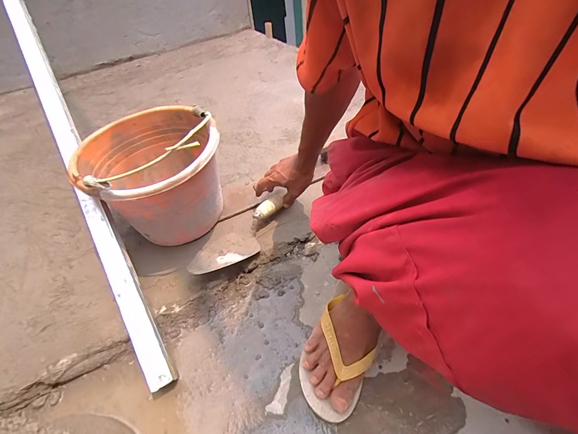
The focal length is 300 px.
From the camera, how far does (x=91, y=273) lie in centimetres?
60.3

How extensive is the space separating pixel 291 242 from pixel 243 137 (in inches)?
17.83

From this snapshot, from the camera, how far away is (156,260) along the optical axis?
0.575 meters

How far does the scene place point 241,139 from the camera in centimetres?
93.5

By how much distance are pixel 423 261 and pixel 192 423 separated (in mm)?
450

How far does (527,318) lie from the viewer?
0.401ft

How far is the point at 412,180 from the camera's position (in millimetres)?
213

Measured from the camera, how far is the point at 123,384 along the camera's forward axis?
0.489 meters

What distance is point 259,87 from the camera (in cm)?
117.0

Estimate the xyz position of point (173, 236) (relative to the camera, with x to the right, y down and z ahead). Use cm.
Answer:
(-22.9, 3.9, 60.0)

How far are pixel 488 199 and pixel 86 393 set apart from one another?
617 mm

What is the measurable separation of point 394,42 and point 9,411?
27.08 inches

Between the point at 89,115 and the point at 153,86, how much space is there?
0.293m

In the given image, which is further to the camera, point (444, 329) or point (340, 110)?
point (340, 110)

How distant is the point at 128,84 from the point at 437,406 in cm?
150.1

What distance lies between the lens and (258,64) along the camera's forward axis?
1.339 metres

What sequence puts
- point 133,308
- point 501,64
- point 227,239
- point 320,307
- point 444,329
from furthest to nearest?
point 227,239 → point 320,307 → point 133,308 → point 444,329 → point 501,64

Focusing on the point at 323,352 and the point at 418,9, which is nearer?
the point at 418,9

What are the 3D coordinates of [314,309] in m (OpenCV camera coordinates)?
(0.046, 0.168, 0.552)

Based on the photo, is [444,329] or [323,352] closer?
[444,329]

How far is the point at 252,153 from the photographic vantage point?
2.835 ft

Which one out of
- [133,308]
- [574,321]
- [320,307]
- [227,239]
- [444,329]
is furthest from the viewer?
[227,239]

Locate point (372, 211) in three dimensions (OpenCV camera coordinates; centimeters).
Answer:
(6.0, -0.4, 21.8)
